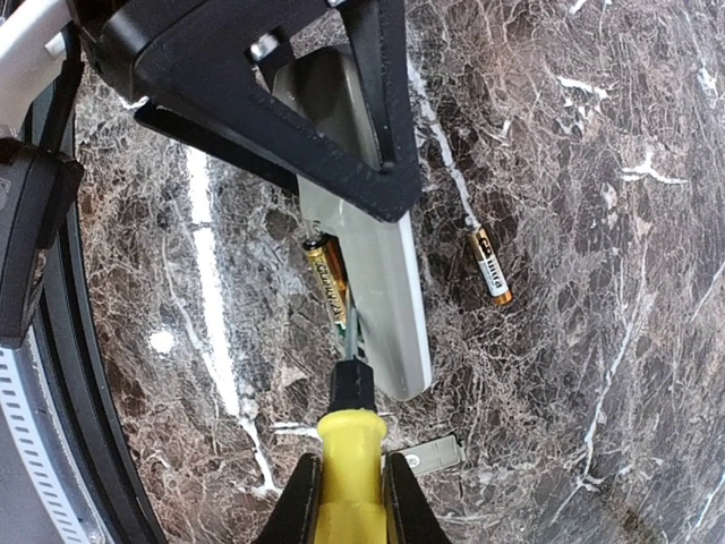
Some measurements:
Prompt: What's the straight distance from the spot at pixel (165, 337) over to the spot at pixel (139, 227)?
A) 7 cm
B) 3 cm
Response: A)

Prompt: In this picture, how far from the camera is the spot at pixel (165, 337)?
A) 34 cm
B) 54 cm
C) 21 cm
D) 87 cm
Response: C)

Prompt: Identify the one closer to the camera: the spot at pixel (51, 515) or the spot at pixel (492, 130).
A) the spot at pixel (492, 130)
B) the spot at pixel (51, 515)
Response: A)

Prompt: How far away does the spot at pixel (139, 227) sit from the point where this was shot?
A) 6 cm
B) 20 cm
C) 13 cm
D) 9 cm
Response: B)

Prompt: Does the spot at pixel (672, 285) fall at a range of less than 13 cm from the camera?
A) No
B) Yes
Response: A)

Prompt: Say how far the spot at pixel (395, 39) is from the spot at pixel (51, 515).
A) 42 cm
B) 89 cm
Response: A)

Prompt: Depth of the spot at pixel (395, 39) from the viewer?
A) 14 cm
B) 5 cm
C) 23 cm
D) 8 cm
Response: D)

